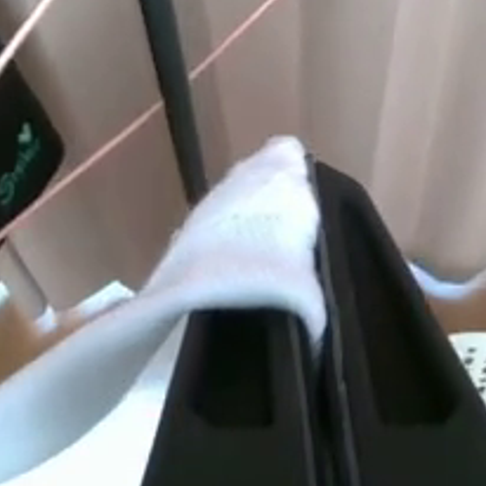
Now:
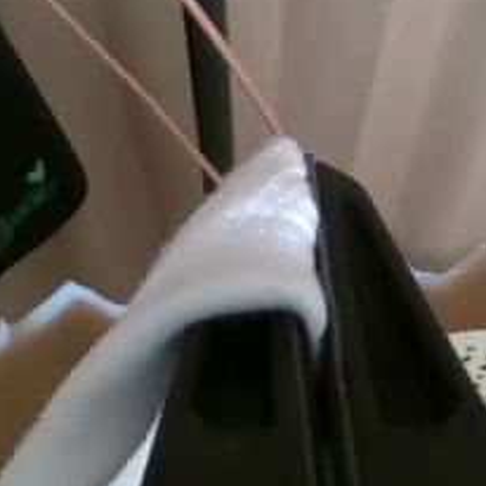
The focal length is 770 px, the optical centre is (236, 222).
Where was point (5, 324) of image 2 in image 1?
[52, 310]
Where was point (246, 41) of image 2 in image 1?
[266, 55]
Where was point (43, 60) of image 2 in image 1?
[88, 67]
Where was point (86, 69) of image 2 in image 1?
[125, 77]
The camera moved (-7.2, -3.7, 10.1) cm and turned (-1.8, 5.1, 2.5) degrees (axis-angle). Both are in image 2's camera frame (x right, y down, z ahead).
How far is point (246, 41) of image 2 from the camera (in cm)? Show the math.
Match in image 1: (266, 55)
Lens distortion: small
With the camera's turn undone = (266, 55) rotated by (1.8, -5.1, -2.5) degrees = (189, 30)
Disparity in x = 189 - 246 = -57 px
Pixels from centre = 189 - 236 = -47 px
Depth = (focal length × move right - pixels from centre × move ahead) / disparity = (770 × (-7.2) - (-47) × 10.1) / (-57) = (-5544 - (-474.7)) / (-57) = -5069.3 / (-57) = 88.9 cm
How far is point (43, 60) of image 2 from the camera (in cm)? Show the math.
Match in image 1: (88, 67)
Lens distortion: small
With the camera's turn undone = (88, 67) rotated by (1.8, -5.1, -2.5) degrees = (7, 46)
Disparity in x = 7 - 43 = -36 px
Pixels from centre = 7 - 236 = -229 px
Depth = (focal length × move right - pixels from centre × move ahead) / disparity = (770 × (-7.2) - (-229) × 10.1) / (-36) = (-5544 - (-2312.9)) / (-36) = -3231.1 / (-36) = 89.8 cm
